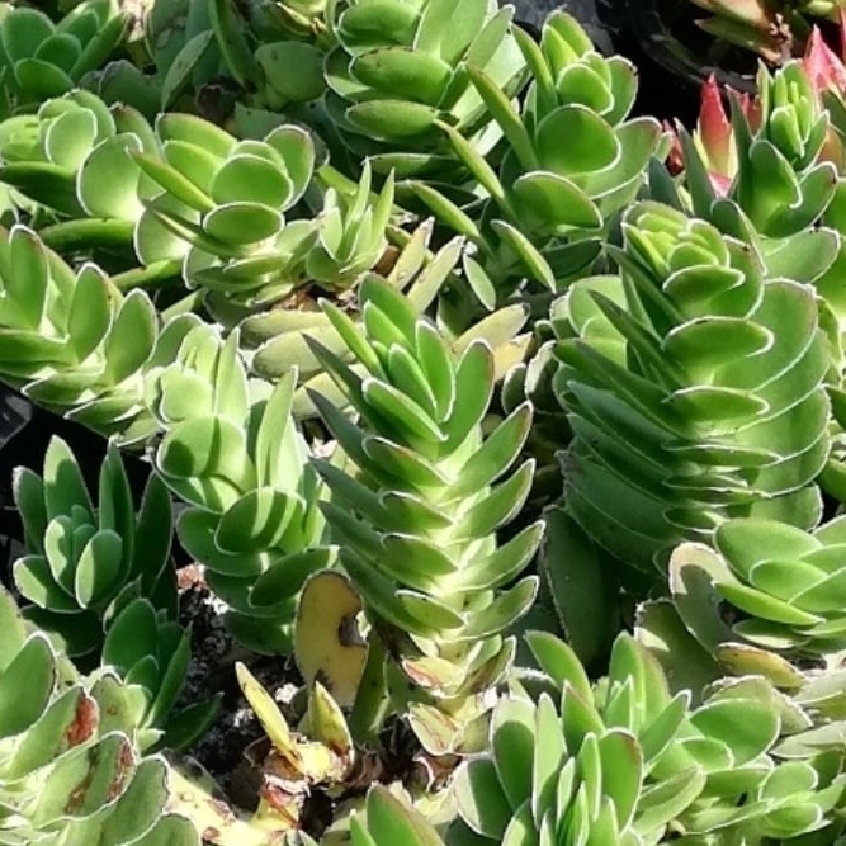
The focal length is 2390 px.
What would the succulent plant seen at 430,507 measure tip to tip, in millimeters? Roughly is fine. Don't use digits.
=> One hundred three millimetres.
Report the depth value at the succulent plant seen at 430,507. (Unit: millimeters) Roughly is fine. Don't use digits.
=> Five hundred seventeen millimetres.
